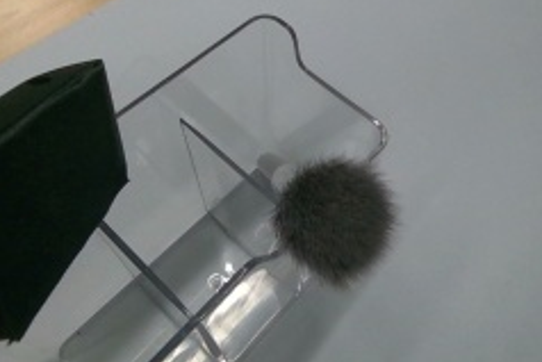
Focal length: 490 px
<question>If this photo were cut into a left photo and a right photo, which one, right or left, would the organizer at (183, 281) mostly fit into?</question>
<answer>Left.</answer>
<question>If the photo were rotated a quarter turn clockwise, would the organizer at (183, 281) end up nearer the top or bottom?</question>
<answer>Top.</answer>
